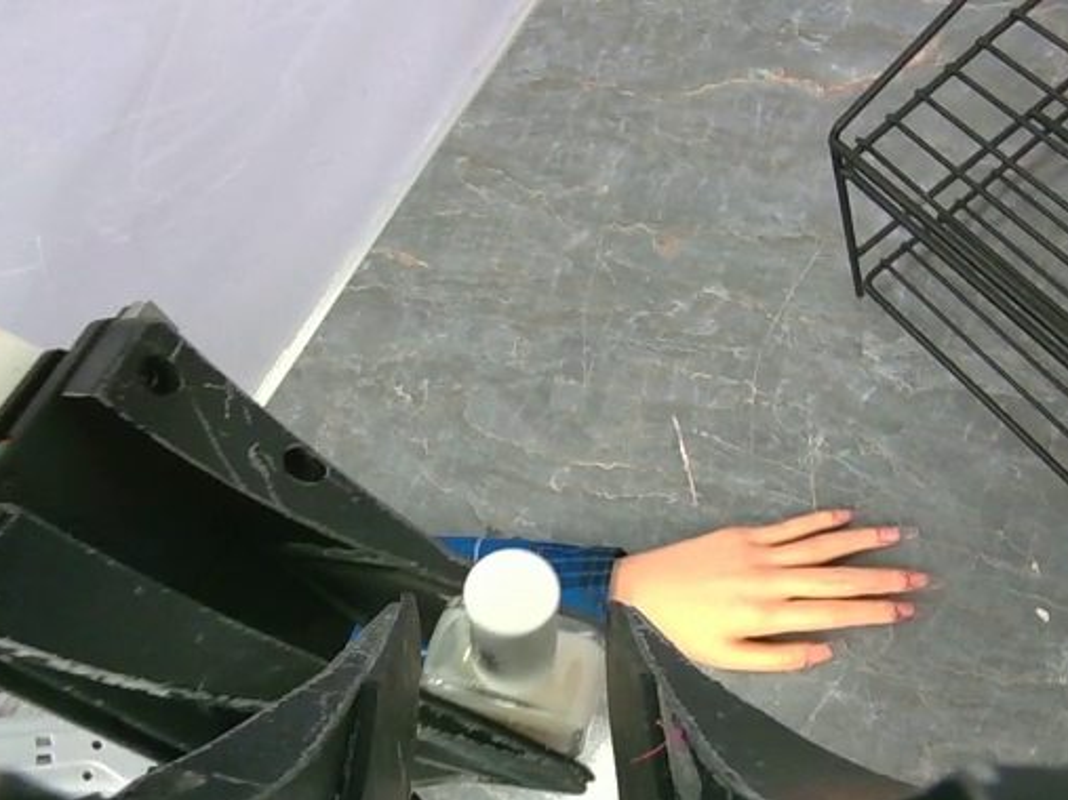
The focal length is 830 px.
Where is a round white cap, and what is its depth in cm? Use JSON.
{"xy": [512, 590], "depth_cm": 13.4}
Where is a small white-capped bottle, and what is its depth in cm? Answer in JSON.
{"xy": [508, 657], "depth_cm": 14.2}
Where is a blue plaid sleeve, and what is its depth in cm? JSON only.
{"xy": [582, 567], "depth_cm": 53.5}
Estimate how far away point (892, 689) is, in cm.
48.3
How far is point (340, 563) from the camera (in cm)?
18.3
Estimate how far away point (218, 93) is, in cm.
65.6
